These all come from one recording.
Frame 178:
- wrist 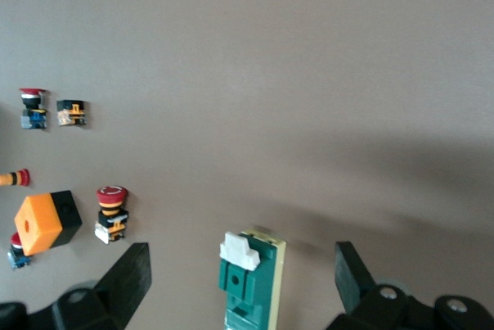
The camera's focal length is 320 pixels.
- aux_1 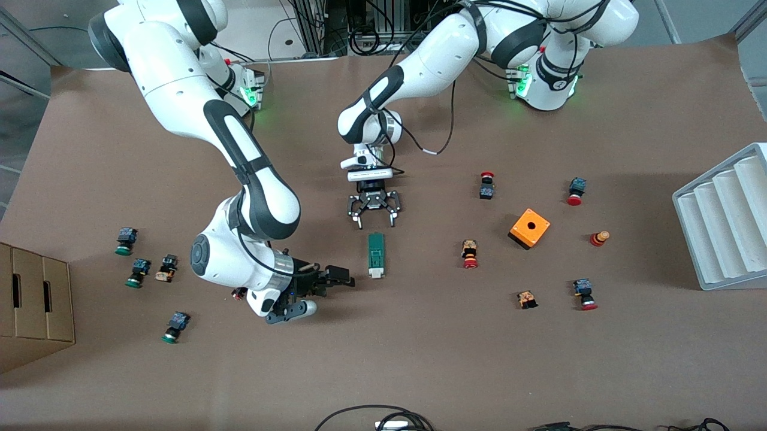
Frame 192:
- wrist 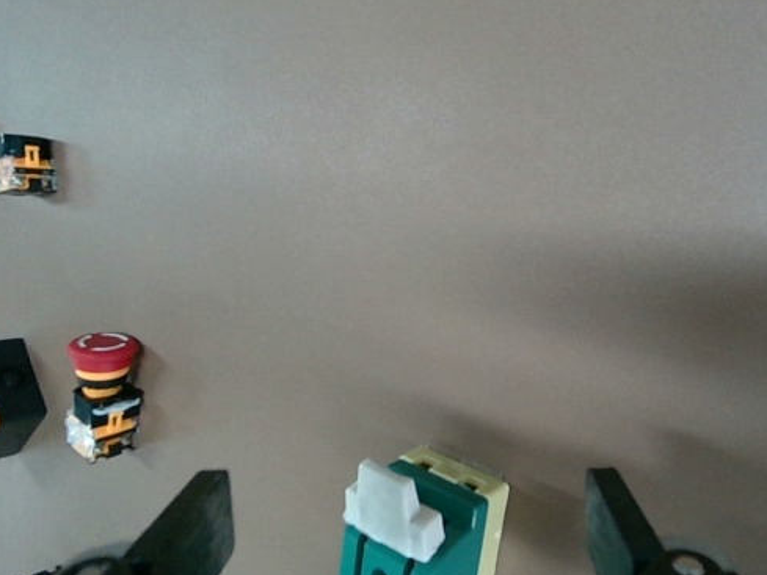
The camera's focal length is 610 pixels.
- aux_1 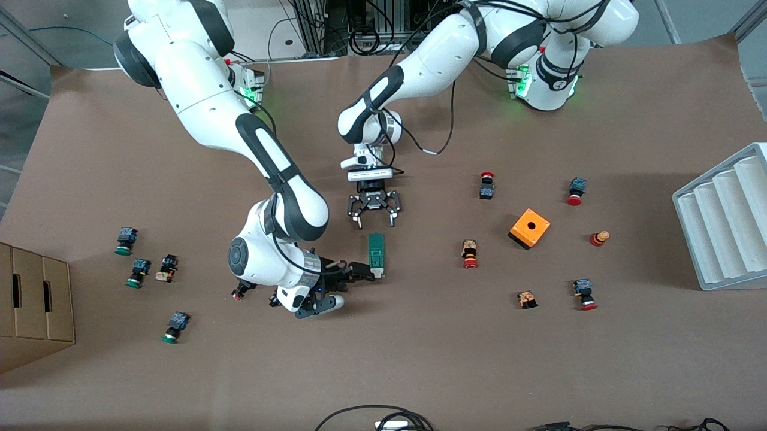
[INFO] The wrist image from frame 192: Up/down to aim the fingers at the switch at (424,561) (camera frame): Down
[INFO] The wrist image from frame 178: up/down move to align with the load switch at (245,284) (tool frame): Down 3.3 in
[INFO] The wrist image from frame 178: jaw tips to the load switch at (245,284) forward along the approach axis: 4.3 in
